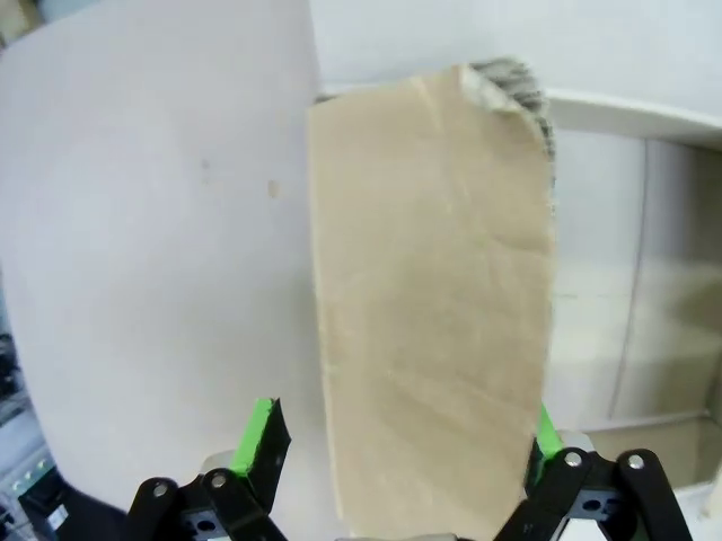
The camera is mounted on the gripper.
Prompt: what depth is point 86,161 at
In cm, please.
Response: 30.5 cm

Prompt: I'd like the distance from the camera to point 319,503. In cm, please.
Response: 36.2 cm

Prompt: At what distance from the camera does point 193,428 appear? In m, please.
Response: 0.360 m

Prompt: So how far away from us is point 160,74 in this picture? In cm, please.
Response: 27.9 cm

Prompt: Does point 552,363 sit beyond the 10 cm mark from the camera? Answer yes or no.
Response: yes

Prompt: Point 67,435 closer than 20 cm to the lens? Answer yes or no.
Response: no

